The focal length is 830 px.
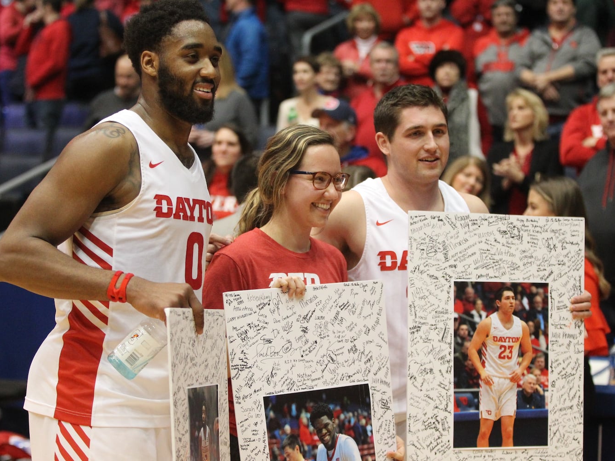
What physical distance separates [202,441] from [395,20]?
24.5 feet

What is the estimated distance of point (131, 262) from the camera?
245cm

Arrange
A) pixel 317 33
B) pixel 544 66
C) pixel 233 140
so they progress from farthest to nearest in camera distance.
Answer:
pixel 317 33 → pixel 544 66 → pixel 233 140

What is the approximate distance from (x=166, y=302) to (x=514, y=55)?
20.4ft

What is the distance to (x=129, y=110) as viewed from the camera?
101 inches

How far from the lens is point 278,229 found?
2.96 m

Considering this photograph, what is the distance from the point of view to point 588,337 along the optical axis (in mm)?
3999

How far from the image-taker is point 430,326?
270 centimetres

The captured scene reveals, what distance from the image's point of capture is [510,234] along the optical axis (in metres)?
2.81

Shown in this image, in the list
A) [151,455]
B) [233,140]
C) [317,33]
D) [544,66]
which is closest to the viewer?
[151,455]

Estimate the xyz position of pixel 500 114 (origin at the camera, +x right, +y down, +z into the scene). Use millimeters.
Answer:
(1740, -1051, 7445)

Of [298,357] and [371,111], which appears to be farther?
[371,111]

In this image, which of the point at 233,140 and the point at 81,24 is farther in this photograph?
the point at 81,24

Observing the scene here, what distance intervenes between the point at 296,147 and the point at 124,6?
928cm

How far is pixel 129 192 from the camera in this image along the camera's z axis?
2438 mm

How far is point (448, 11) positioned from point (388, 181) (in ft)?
22.6

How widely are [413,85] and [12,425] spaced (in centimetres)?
480

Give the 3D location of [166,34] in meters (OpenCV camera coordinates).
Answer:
(-0.44, -0.61, 2.58)

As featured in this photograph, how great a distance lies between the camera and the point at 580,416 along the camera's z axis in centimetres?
283

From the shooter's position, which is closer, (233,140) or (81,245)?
(81,245)

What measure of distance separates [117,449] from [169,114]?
3.37 feet

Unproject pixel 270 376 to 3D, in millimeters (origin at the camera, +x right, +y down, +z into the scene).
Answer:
(-114, 449, 2542)

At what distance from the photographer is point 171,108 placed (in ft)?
8.48
